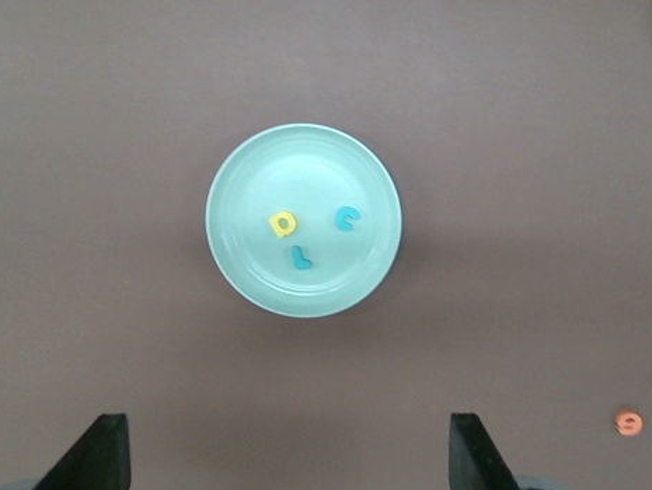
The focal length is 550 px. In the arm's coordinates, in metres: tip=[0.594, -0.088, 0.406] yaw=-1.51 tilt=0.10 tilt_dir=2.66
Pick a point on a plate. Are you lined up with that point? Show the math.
Plate: pixel (303, 212)
Going straight down, the gripper lands at: (336, 210)
Offset right in the image: about -0.035 m
Offset up in the image: about -0.002 m
Image right, in the arm's axes = (cos(yaw), sin(yaw)) = (cos(-1.51), sin(-1.51)) = (0.061, -0.998)
Image up, in the arm's axes = (-sin(yaw), cos(yaw)) = (0.998, 0.061)
Move = offset right * image right + offset up * image up = -0.035 * (0.061, -0.998) + (-0.002) * (0.998, 0.061) = (-0.004, 0.035) m
Target = tip + move = (0.594, -0.088) + (-0.004, 0.035) = (0.590, -0.053) m
Length of the move = sqrt((-0.004)^2 + 0.035^2) = 0.035 m
Lined up (within 0.02 m)? 0.035 >= 0.02, so no
